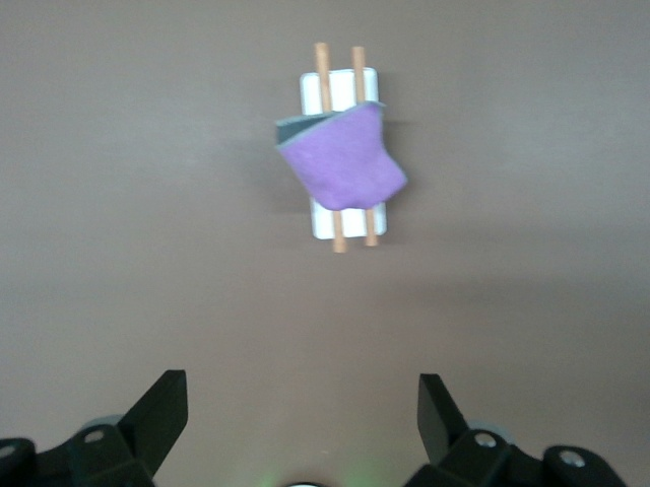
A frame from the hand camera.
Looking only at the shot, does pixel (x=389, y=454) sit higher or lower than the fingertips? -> In the shot, pixel (x=389, y=454) appears lower than the fingertips.
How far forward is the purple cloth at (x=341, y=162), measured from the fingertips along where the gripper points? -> Approximately 12.0 inches.
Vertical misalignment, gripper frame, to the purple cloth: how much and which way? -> Looks like 5.3 inches up.
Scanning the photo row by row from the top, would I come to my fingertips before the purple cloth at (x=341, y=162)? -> No.
